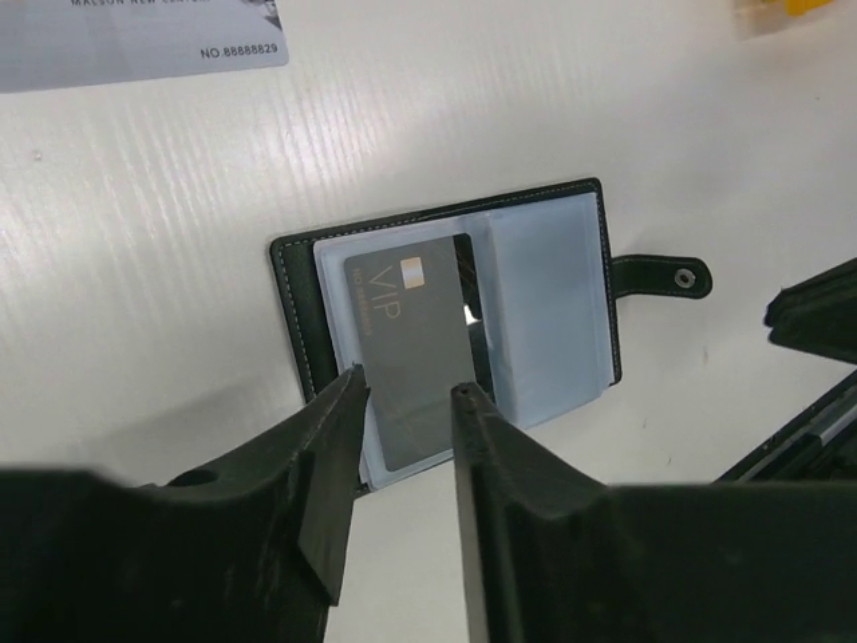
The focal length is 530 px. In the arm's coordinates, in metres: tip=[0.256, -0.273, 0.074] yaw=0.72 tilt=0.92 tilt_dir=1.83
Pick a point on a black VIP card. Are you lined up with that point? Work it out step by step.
Black VIP card: at (415, 294)
Going straight down, the gripper lands at: (346, 370)
Gap right in the image ≈ 0.028 m
Gap up in the image ≈ 0.027 m
Image right, in the arm's axes = (cos(yaw), sin(yaw)) = (cos(0.72), sin(0.72)) = (0.752, 0.659)
Image up, in the arm's axes = (-sin(yaw), cos(yaw)) = (-0.659, 0.752)
Move = gap right × image right + gap up × image up = 0.028 × (0.752, 0.659) + 0.027 × (-0.659, 0.752) = (0.003, 0.039) m
Target = tip + move = (0.256, -0.273) + (0.003, 0.039) = (0.259, -0.234) m
Length of the move = √(0.003² + 0.039²) = 0.039 m
Lined up (within 0.02 m)? 0.039 ≥ 0.02, so no
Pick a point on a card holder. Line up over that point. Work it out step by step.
Card holder: at (530, 260)
Going straight down, the gripper lands at: (346, 370)
Gap right in the image ≈ 0.083 m
Gap up in the image ≈ 0.040 m
Image right, in the arm's axes = (cos(yaw), sin(yaw)) = (cos(0.72), sin(0.72)) = (0.752, 0.659)
Image up, in the arm's axes = (-sin(yaw), cos(yaw)) = (-0.659, 0.752)
Move = gap right × image right + gap up × image up = 0.083 × (0.752, 0.659) + 0.040 × (-0.659, 0.752) = (0.036, 0.085) m
Target = tip + move = (0.256, -0.273) + (0.036, 0.085) = (0.292, -0.188) m
Length of the move = √(0.036² + 0.085²) = 0.092 m
Lined up before the move (within 0.02 m)? 0.092 ≥ 0.02, so no
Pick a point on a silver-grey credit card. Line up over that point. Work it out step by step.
Silver-grey credit card: at (58, 43)
Going straight down, the gripper lands at: (346, 370)
Gap right in the image ≈ -0.083 m
Gap up in the image ≈ 0.099 m
Image right, in the arm's axes = (cos(yaw), sin(yaw)) = (cos(0.72), sin(0.72)) = (0.752, 0.659)
Image up, in the arm's axes = (-sin(yaw), cos(yaw)) = (-0.659, 0.752)
Move = gap right × image right + gap up × image up = -0.083 × (0.752, 0.659) + 0.099 × (-0.659, 0.752) = (-0.128, 0.020) m
Target = tip + move = (0.256, -0.273) + (-0.128, 0.020) = (0.128, -0.253) m
Length of the move = √((-0.128)² + 0.020²) = 0.130 m
Lined up before the move (within 0.02 m)? 0.130 ≥ 0.02, so no
